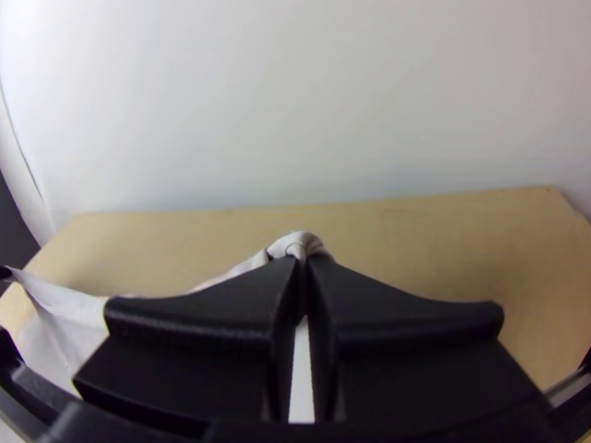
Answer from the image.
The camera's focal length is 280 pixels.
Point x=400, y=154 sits 426 millimeters from the camera.
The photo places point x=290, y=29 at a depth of 338 millimeters.
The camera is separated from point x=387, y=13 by 294 millimeters.
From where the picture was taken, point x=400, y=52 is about 326 millimeters away.
